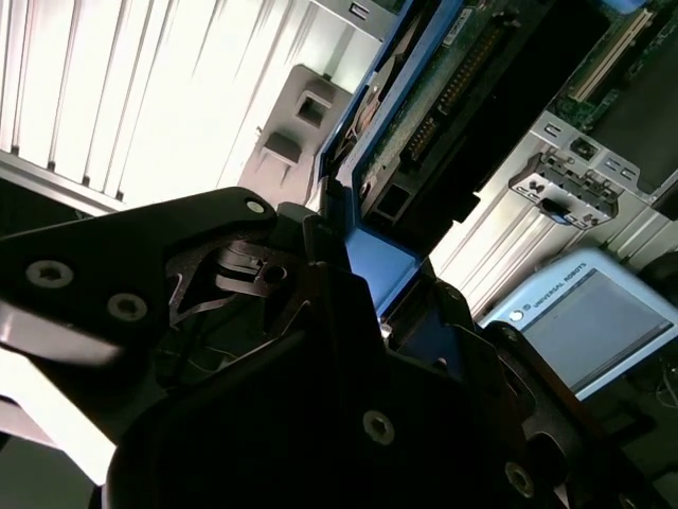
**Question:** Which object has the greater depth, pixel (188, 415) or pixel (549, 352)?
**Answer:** It's pixel (549, 352).

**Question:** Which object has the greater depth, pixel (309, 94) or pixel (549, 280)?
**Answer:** It's pixel (549, 280).

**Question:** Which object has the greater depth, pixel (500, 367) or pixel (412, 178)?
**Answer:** It's pixel (412, 178).

